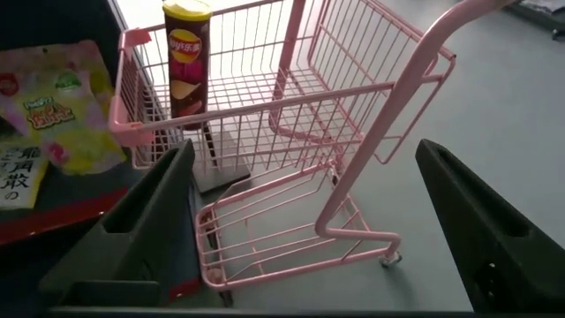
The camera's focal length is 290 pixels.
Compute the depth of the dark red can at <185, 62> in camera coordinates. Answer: About 17.2 inches
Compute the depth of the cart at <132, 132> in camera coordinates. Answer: About 14.2 inches
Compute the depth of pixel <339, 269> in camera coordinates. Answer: About 38.6 inches
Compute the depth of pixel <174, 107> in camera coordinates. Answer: About 19.6 inches
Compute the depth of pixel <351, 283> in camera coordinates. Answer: About 37.4 inches
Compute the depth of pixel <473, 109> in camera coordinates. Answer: About 61.0 inches
